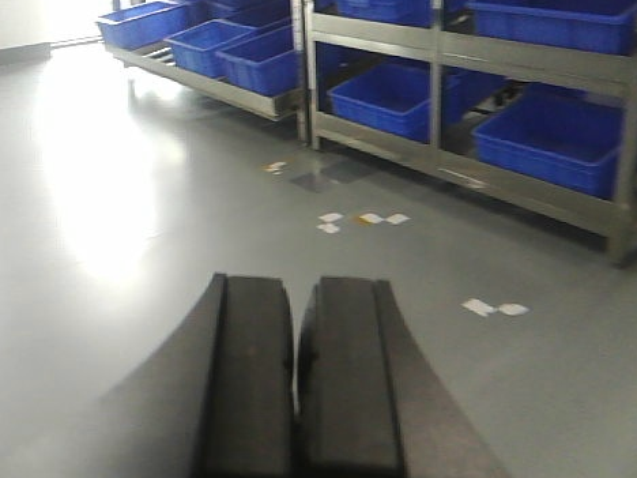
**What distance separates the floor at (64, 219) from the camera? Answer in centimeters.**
221.6 centimeters

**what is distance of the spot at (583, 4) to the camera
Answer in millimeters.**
1922 millimeters

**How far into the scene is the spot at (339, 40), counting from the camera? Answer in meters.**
2.246 meters

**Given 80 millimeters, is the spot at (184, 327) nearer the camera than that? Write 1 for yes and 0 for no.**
0

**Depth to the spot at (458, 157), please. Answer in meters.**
2.083 meters

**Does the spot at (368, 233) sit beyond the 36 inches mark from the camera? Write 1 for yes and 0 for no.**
1

